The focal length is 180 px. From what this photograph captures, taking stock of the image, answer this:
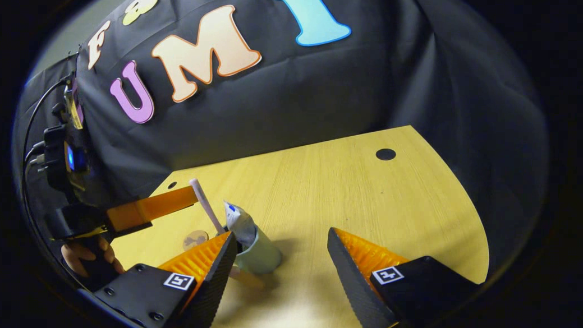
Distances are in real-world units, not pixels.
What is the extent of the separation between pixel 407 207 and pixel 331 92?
430 millimetres

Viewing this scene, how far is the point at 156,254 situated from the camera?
13.51 inches

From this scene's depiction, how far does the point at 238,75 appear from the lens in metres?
0.510

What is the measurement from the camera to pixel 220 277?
90 mm

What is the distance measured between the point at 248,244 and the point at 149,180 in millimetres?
988

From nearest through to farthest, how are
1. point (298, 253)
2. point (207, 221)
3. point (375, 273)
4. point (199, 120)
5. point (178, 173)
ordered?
point (375, 273) < point (298, 253) < point (207, 221) < point (199, 120) < point (178, 173)

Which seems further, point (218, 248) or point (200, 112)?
point (200, 112)

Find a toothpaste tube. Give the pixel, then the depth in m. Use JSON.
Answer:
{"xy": [239, 221], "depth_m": 0.213}

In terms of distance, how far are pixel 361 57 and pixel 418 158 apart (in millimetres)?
372

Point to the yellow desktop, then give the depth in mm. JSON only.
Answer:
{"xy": [348, 192], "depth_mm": 379}

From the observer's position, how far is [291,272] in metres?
0.255

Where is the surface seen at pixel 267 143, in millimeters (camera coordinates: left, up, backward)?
(86, 86, -655)

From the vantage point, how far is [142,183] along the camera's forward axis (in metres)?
0.840

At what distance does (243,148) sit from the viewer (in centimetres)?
68.0

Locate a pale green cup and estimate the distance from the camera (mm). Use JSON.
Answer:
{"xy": [263, 254], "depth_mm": 238}

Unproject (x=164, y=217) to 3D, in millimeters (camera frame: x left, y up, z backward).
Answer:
(442, -222, -495)

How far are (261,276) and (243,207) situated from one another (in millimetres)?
227

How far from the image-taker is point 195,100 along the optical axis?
22.41 inches

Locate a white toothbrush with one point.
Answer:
(205, 204)

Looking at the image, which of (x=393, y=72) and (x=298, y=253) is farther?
(x=393, y=72)

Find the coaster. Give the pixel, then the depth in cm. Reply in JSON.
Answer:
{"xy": [194, 240], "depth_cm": 37.2}

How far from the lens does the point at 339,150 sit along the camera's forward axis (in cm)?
53.4
